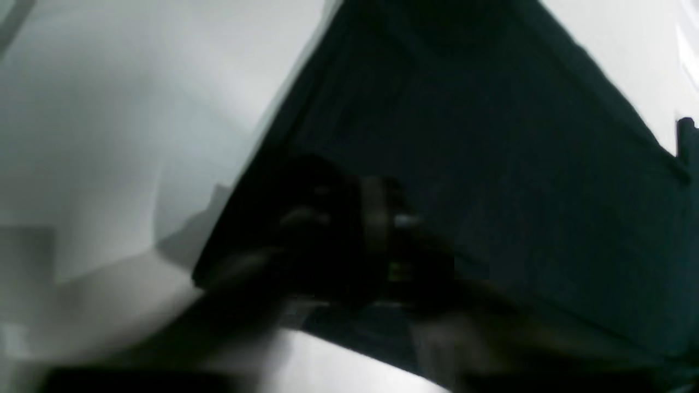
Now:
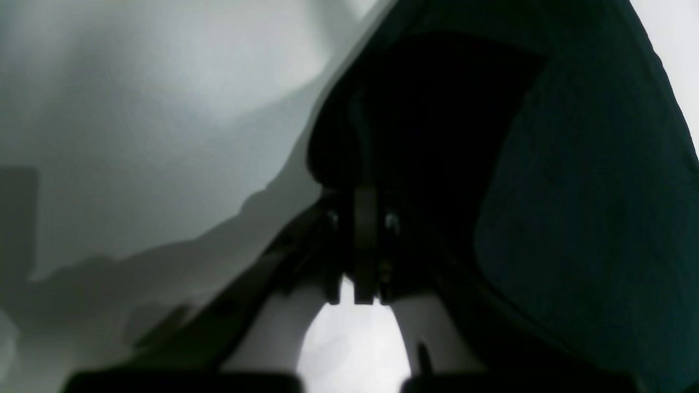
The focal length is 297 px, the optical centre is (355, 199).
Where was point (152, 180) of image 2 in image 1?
[119, 279]
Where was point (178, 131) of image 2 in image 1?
[131, 240]
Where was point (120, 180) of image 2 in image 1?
[97, 284]
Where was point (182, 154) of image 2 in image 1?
[136, 256]
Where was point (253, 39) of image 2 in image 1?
[175, 157]
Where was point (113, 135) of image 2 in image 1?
[86, 255]
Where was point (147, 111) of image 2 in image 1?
[106, 232]
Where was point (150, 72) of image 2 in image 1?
[104, 204]
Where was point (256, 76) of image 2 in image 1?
[182, 184]
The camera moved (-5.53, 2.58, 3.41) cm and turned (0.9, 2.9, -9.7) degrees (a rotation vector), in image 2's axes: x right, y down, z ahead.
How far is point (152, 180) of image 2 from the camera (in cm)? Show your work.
In image 1: (119, 279)
Lens distortion: small
Without the rotation = (119, 279) rotated by (-0.9, -2.9, 9.7) degrees = (81, 243)
Parallax in x = 81 − 152 = -71 px
Pixels from centre = 81 − 355 = -274 px
Depth = (focal length × move right − pixels from centre × move ahead) ÷ parallax = (297 × (-5.53) − (-274) × 3.41) ÷ (-71) = (-1642.41 − (-934.34)) ÷ (-71) = -708.07 ÷ (-71) = 10.0 cm
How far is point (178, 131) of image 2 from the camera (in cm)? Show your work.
In image 1: (131, 240)
Lens distortion: small
Without the rotation = (131, 240) rotated by (-0.9, -2.9, 9.7) degrees = (102, 205)
Parallax in x = 102 − 178 = -76 px
Pixels from centre = 102 − 355 = -253 px
Depth = (focal length × move right − pixels from centre × move ahead) ÷ parallax = (297 × (-5.53) − (-253) × 3.41) ÷ (-76) = (-1642.41 − (-862.73)) ÷ (-76) = -779.68 ÷ (-76) = 10.3 cm
